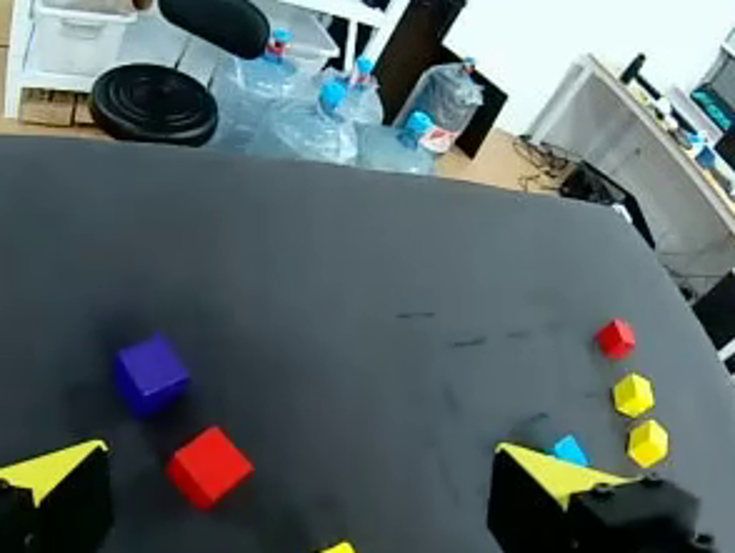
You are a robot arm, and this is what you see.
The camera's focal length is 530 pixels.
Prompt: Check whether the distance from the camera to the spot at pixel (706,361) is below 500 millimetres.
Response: no

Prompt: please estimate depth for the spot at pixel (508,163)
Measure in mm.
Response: 2632 millimetres

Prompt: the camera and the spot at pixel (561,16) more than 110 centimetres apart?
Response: yes

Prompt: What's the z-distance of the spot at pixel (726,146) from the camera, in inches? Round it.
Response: 91 inches

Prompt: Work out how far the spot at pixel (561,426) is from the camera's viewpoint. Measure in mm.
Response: 438 millimetres

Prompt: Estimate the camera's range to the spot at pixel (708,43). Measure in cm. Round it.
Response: 255 centimetres

